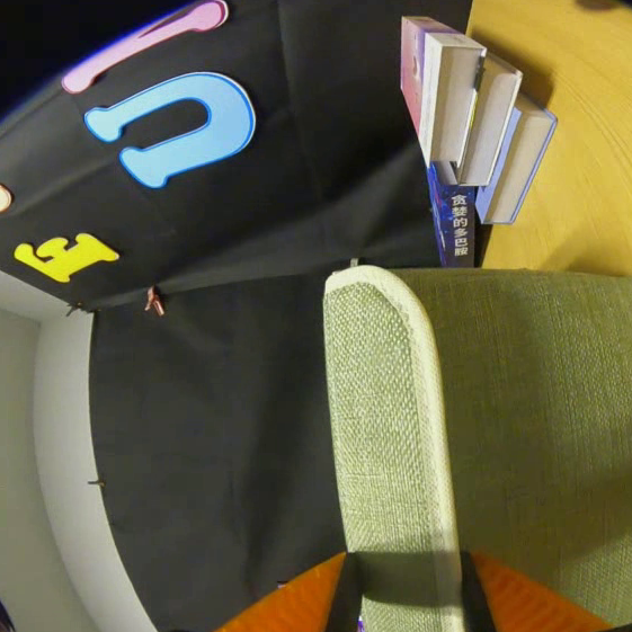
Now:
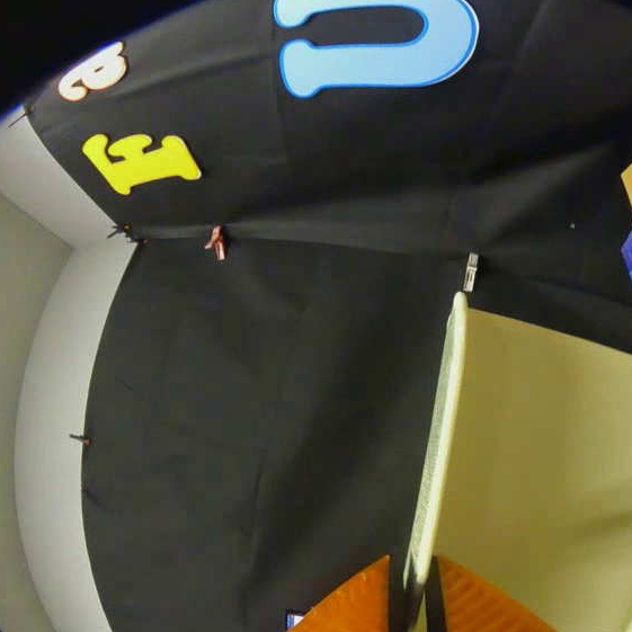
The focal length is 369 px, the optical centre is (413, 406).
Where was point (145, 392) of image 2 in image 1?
[134, 433]
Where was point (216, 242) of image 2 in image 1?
[153, 301]
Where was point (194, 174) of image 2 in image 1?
[113, 256]
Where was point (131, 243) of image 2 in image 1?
[88, 314]
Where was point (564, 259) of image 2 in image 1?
[431, 245]
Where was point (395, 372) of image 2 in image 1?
[312, 375]
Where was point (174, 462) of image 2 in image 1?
[169, 482]
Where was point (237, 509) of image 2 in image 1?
[224, 509]
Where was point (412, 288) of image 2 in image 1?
[310, 303]
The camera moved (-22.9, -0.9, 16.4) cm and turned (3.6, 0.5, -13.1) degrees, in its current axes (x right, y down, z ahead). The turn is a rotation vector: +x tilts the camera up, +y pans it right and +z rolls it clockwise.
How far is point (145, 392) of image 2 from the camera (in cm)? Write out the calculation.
Match in image 1: (134, 433)
Lens distortion: too large to triangulate
Depth by eye ≈ 83.6 cm
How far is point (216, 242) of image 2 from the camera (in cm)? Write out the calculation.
Match in image 1: (153, 301)
Lens distortion: too large to triangulate
Depth by eye ≈ 89.6 cm
